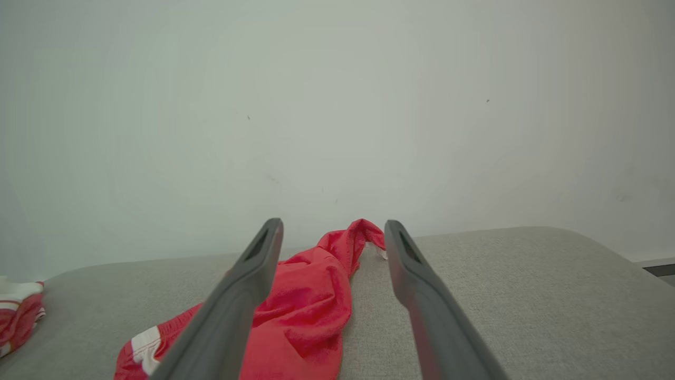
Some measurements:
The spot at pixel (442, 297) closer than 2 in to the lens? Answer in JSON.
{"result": false}
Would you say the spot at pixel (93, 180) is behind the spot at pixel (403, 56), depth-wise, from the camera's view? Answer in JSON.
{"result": true}
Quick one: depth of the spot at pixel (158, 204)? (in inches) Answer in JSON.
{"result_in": 29.7}
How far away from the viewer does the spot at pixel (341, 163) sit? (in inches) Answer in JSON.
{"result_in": 26.0}
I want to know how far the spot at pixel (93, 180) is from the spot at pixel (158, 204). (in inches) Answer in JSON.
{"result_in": 8.4}
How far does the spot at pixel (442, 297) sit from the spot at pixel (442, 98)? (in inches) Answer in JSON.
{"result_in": 24.6}
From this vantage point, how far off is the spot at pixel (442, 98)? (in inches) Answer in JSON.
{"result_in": 23.2}
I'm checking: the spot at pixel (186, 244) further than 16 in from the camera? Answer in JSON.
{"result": true}
